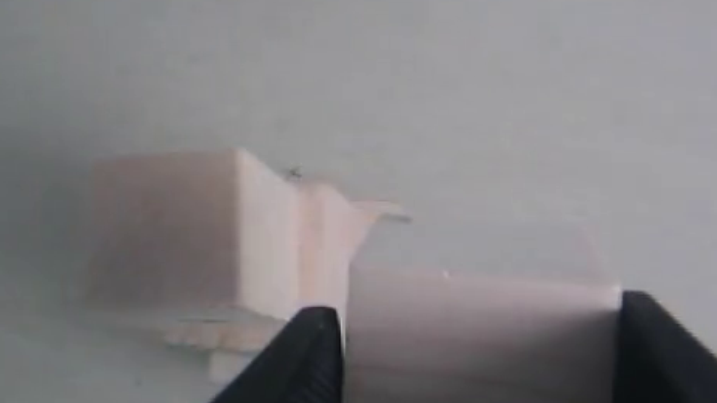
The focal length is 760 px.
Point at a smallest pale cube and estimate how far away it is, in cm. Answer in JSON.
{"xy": [482, 326], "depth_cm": 11.5}
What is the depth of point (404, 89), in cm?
43.7
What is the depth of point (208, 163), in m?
0.221
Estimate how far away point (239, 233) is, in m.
0.220
